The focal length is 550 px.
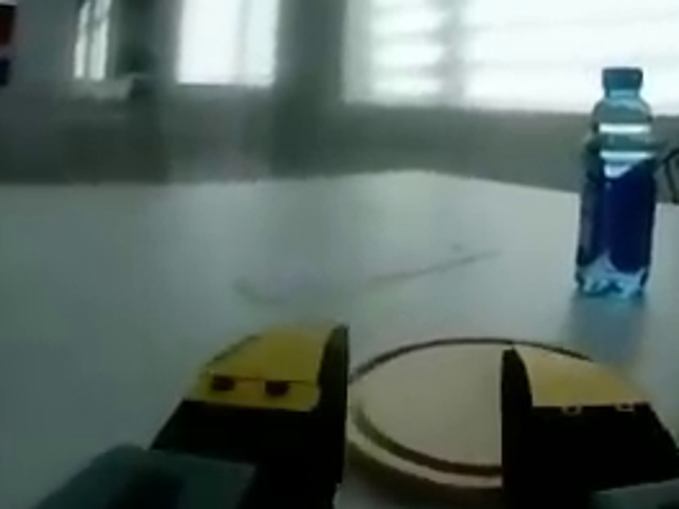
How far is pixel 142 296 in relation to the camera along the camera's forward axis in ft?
1.544

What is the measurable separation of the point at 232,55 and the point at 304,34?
861 mm

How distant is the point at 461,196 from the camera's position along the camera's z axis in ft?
3.408

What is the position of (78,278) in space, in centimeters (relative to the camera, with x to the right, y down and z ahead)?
(-25.7, 3.9, 49.5)

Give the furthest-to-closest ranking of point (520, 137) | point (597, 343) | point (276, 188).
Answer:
point (520, 137)
point (276, 188)
point (597, 343)

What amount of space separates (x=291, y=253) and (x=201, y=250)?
107 mm

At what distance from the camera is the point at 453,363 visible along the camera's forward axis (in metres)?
0.333

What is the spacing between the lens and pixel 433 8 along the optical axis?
1.925 meters

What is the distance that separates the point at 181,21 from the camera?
13.654 ft

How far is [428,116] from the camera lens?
2.042 meters

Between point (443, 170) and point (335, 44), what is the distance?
36.19 inches

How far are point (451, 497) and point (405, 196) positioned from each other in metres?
0.840

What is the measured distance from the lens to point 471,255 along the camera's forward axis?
2.077 feet

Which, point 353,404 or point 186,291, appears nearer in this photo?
point 353,404

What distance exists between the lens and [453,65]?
1.886 metres

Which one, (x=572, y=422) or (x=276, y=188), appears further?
(x=276, y=188)

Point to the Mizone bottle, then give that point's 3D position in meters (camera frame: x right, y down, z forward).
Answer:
[618, 183], at (0.244, -0.054, 0.432)

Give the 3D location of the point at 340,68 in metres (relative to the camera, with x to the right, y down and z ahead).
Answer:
(-0.005, -0.870, 2.454)
